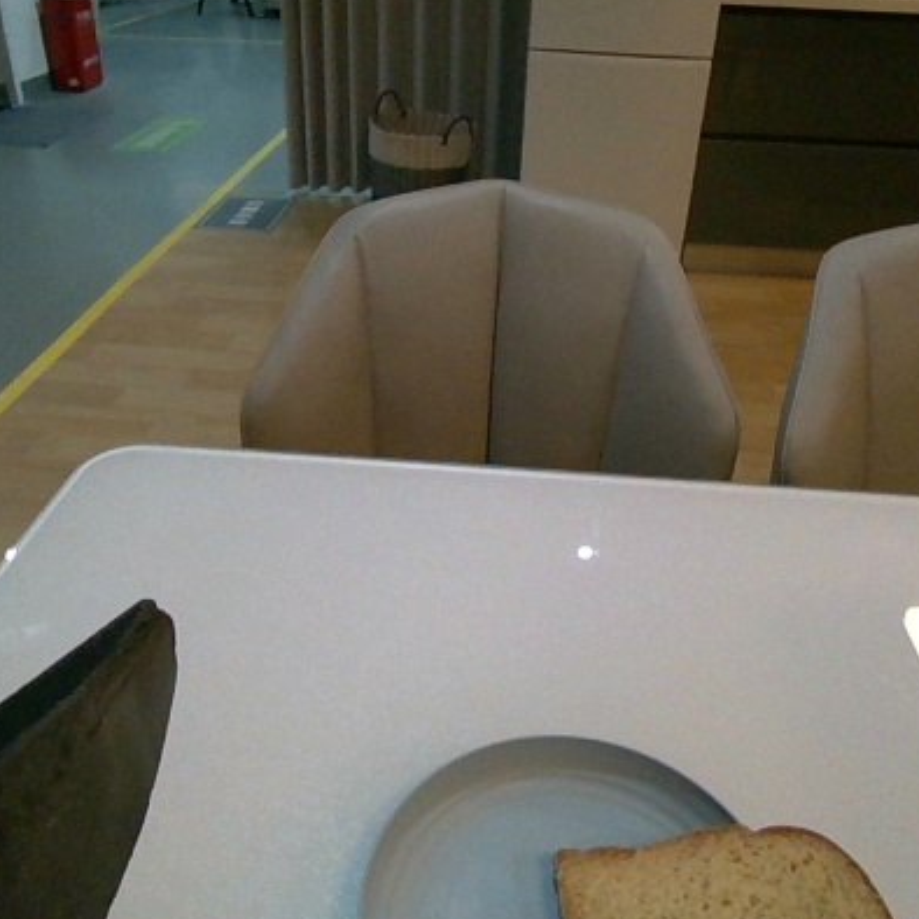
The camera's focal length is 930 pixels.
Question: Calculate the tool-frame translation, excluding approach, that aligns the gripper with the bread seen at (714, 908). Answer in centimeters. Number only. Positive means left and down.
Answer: [-10.2, 31.8]

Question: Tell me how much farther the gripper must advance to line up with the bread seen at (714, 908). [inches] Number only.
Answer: 7.0

